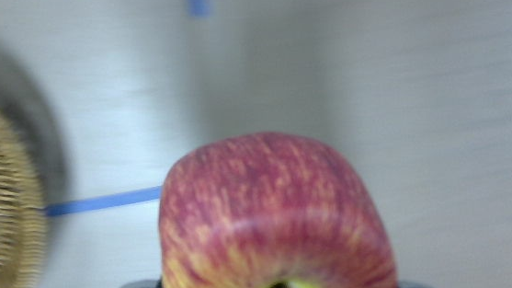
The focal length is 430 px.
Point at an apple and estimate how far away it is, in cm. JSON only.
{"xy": [276, 248], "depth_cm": 9.5}
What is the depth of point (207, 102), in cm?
30.5
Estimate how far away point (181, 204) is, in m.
0.104
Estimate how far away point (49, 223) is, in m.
0.330
